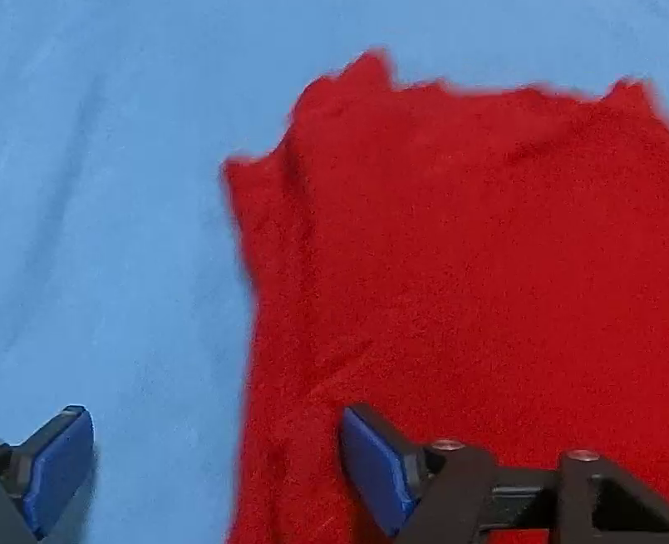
proximity winner the surface at column 595, row 310 vs the surface at column 194, row 437 ... the surface at column 194, row 437
depth to the surface at column 153, row 36 ... 314 millimeters
depth to the surface at column 7, row 292 ... 184 millimeters
measured distance the surface at column 595, row 310 to the surface at column 115, row 296 ... 171 millimeters
depth at the surface at column 89, row 407 ... 164 millimeters
camera range to the surface at column 71, row 274 ... 195 millimeters
